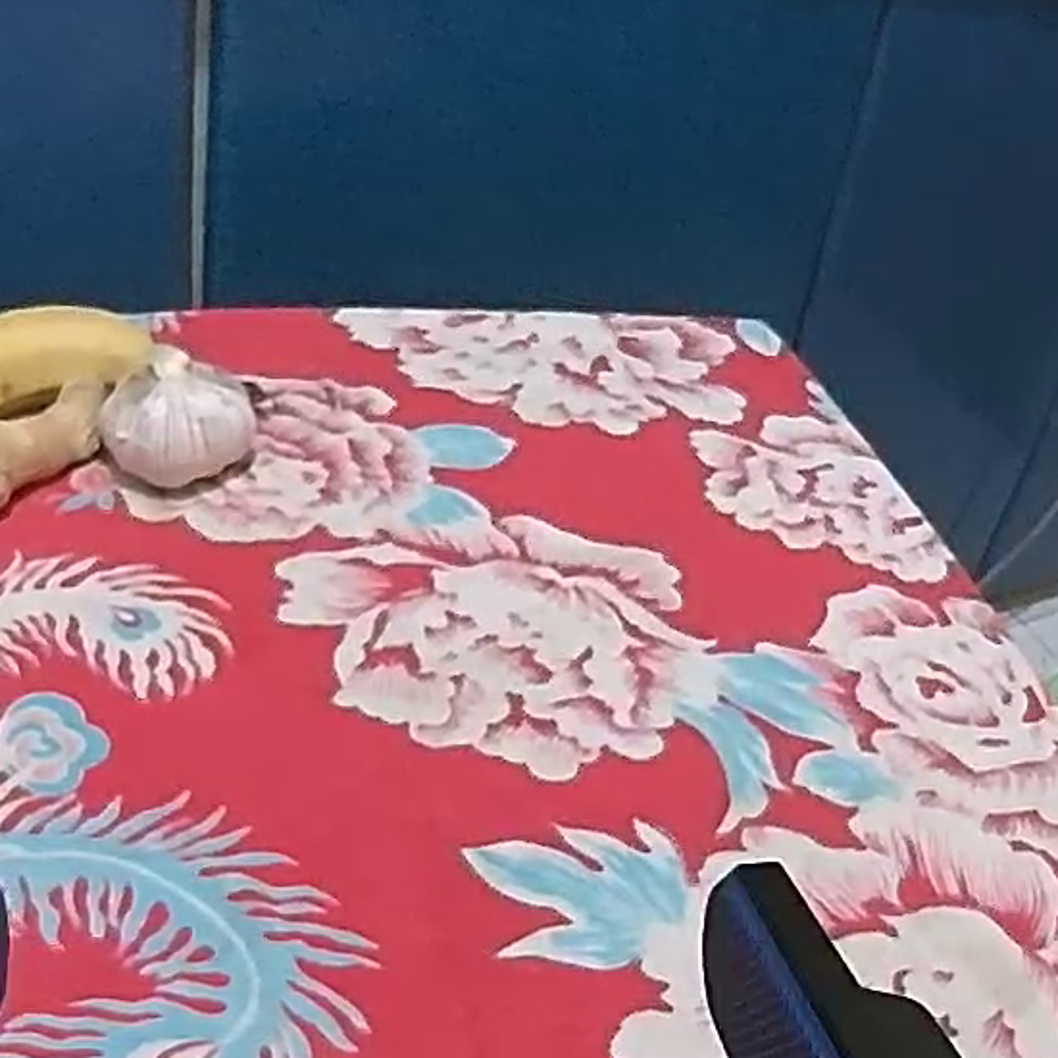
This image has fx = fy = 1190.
If a person described the garlic bulb as being to the left of the banana here, did they make an error? Return JSON.
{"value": "yes"}
Of the two sideways gaps around the garlic bulb, is the gap to the left border the smaller one? Return JSON.
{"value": "yes"}
Is the right half of the image free of the banana? Return JSON.
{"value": "yes"}
